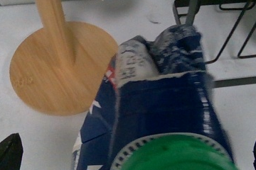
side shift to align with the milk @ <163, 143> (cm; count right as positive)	0.2
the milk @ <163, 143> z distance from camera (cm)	5.6
